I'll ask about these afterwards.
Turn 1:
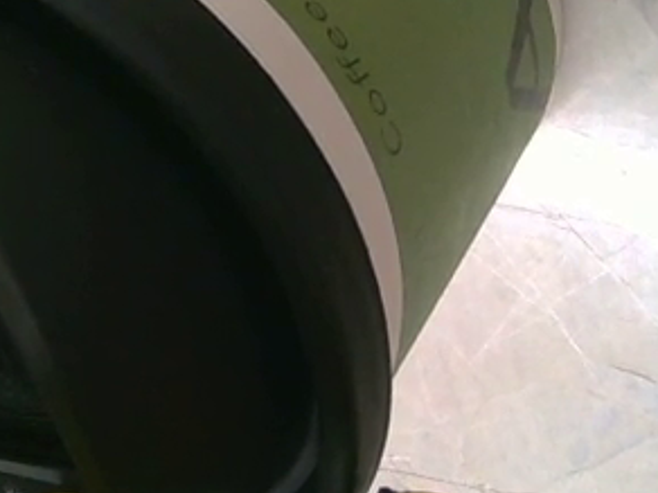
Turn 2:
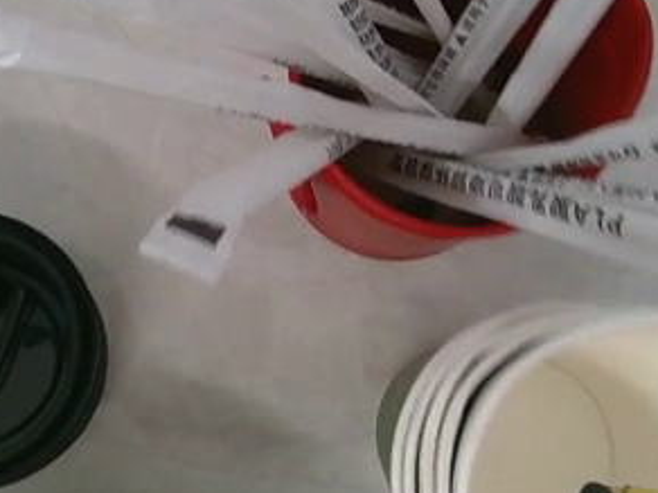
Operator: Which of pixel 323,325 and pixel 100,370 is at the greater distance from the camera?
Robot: pixel 323,325
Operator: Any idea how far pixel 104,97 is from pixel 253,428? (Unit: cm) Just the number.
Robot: 14.1
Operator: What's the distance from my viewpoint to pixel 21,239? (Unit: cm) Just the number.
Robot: 28.2
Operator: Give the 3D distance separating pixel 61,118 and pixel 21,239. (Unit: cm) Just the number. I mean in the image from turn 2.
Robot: 7.5
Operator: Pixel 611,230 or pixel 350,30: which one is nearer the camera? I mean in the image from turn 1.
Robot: pixel 350,30
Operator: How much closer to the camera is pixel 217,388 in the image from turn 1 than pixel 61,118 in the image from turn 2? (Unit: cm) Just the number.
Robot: 26.1
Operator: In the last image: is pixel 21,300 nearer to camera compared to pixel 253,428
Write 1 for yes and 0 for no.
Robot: 1
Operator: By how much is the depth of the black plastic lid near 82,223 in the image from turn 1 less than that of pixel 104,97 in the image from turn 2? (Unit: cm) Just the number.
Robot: 27.1
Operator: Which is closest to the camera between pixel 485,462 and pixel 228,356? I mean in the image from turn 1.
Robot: pixel 228,356
